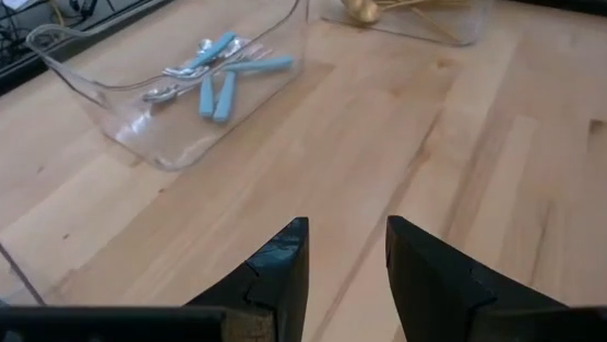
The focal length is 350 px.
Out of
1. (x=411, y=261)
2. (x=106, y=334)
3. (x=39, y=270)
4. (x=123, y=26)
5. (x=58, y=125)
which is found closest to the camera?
(x=106, y=334)

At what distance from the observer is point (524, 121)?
1.239 feet

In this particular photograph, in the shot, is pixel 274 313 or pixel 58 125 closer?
pixel 274 313

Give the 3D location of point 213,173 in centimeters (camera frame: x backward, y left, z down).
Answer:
(-35.1, 8.9, 0.2)

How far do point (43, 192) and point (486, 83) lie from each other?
1.636 ft

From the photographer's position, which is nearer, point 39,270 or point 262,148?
point 39,270

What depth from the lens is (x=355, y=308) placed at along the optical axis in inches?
10.19

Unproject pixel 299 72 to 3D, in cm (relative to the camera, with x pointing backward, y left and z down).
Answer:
(-45.5, 0.5, -12.6)

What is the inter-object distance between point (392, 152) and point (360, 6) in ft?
0.894

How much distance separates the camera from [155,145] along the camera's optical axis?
1.247ft

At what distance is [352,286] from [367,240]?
0.042 meters

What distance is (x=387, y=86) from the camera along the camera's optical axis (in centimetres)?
42.7

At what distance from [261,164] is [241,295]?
29.9cm

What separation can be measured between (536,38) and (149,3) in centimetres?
60.3

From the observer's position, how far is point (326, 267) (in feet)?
0.923

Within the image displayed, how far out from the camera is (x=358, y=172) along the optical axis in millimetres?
343

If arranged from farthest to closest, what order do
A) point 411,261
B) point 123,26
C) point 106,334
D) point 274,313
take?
point 123,26 → point 411,261 → point 274,313 → point 106,334

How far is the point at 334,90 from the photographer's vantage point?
429 mm

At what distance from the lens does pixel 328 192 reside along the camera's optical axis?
0.329m

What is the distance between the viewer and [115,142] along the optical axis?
0.387 metres

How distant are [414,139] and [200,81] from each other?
26.3 centimetres

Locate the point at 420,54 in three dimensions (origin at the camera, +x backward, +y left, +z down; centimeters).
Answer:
(-47.0, -15.7, -15.7)

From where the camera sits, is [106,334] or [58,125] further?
[58,125]
